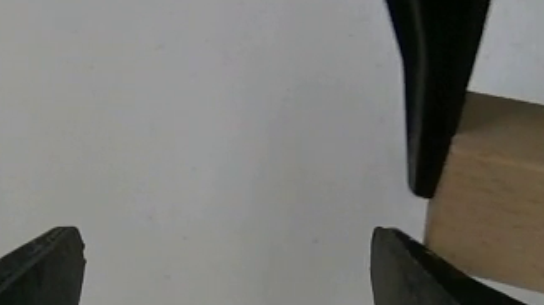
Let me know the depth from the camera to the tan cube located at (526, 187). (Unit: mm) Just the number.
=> 129
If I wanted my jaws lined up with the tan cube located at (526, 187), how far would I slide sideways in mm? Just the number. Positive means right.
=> 61
